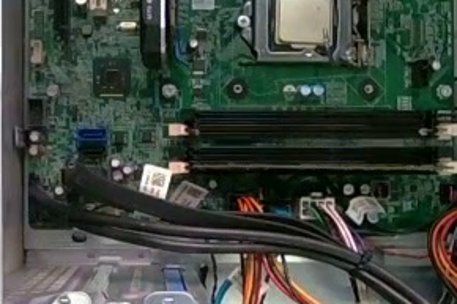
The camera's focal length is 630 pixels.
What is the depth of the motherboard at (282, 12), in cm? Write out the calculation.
Real span ≈ 24.4 cm
Edge pixels: (26, 8), (455, 16)
Span in the image = √((455 - 26)² + (16 - 8)²) = 429 px
Depth = focal length × real span / span in the image = 630 × 24.4 / 429 = 35.8 cm
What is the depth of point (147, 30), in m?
0.287
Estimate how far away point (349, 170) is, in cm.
33.3
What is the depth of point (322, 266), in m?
0.369
